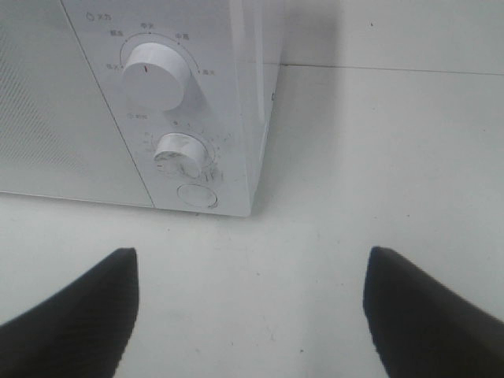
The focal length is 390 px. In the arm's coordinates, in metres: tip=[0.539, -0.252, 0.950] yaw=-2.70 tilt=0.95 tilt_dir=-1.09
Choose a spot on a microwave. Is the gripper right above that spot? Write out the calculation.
Microwave: pixel (137, 102)
Where the gripper would land: (261, 373)
Error right in the picture ~ -0.071 m
Error up in the picture ~ 0.131 m
Picture right, in the arm's axes = (cos(yaw), sin(yaw)) = (cos(-2.70), sin(-2.70)) = (-0.904, -0.427)
Picture up, in the arm's axes = (-sin(yaw), cos(yaw)) = (0.427, -0.904)
Move = error right * picture right + error up * picture up = -0.071 * (-0.904, -0.427) + 0.131 * (0.427, -0.904) = (0.120, -0.088) m
Target = tip + move = (0.539, -0.252) + (0.120, -0.088) = (0.659, -0.340) m
Distance to move = sqrt(0.120**2 + (-0.088)**2) = 0.149 m
Lined up (within 0.02 m)? 0.149 >= 0.02, so no
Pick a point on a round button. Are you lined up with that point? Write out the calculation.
Round button: pixel (156, 74)
Where the gripper would land: (261, 373)
Error right in the picture ~ -0.054 m
Error up in the picture ~ 0.129 m
Picture right, in the arm's axes = (cos(yaw), sin(yaw)) = (cos(-2.70), sin(-2.70)) = (-0.904, -0.427)
Picture up, in the arm's axes = (-sin(yaw), cos(yaw)) = (0.427, -0.904)
Move = error right * picture right + error up * picture up = -0.054 * (-0.904, -0.427) + 0.129 * (0.427, -0.904) = (0.104, -0.094) m
Target = tip + move = (0.539, -0.252) + (0.104, -0.094) = (0.643, -0.346) m
Distance to move = sqrt(0.104**2 + (-0.094)**2) = 0.140 m
Lined up (within 0.02 m)? 0.140 >= 0.02, so no
